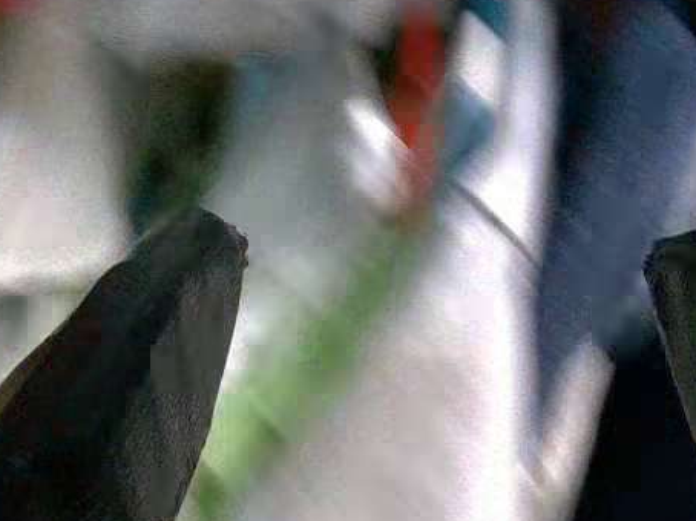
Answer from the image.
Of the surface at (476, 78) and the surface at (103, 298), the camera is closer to the surface at (103, 298).
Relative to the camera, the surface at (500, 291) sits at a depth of 6.9 inches.
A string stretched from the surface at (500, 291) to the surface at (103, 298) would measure 4.9 inches.
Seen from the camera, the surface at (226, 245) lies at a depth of 3.7 inches.
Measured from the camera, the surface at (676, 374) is 3.7 inches away.
